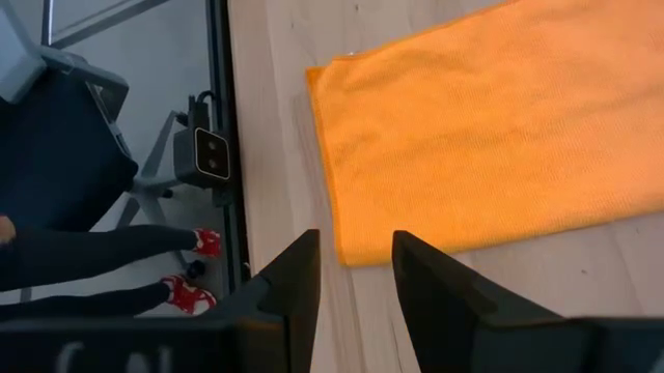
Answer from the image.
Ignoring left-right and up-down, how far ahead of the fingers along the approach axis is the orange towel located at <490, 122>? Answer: roughly 17.2 centimeters
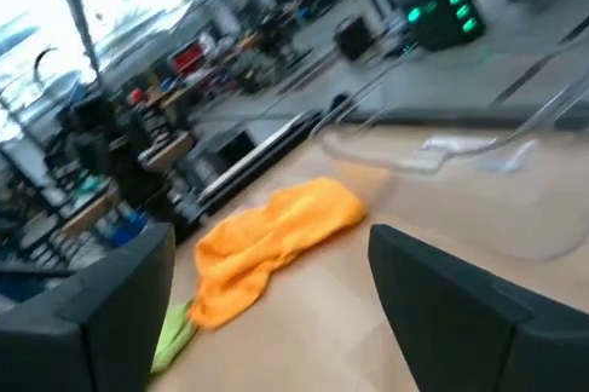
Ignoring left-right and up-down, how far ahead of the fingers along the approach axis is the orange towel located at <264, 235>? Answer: roughly 35.1 centimeters
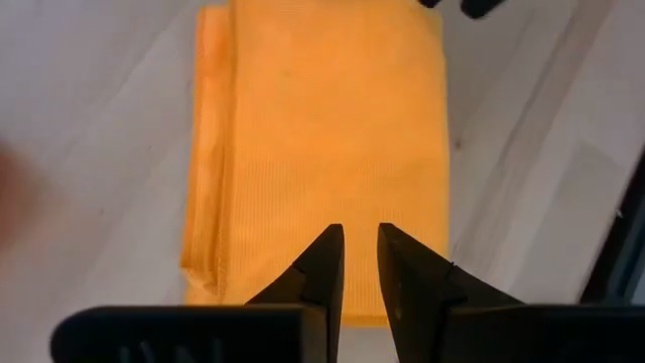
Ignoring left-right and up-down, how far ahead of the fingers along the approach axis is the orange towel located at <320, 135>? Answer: roughly 10.9 centimeters
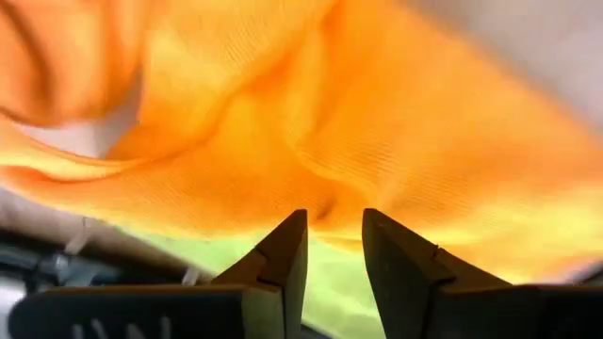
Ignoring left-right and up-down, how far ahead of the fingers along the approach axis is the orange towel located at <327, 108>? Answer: roughly 5.7 centimeters
